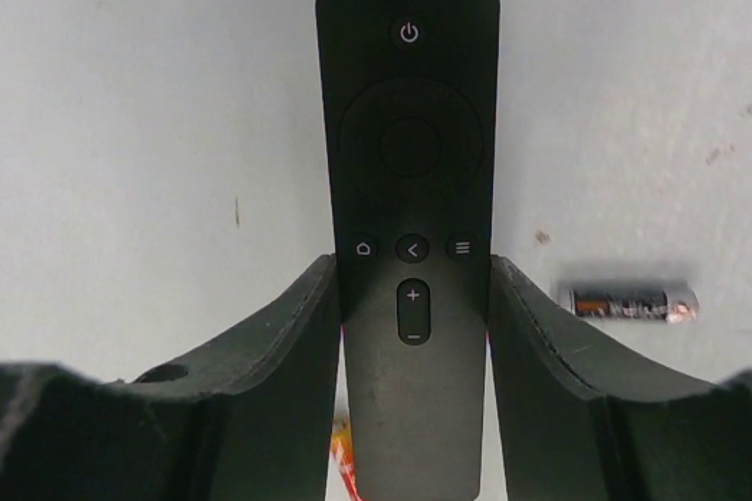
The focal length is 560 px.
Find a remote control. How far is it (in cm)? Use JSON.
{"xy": [406, 48], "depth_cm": 11.8}
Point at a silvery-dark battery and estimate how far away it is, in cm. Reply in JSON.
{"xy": [667, 304], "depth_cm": 17.6}
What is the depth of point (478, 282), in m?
0.139
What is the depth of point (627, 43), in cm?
16.2
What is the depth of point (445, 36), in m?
0.117
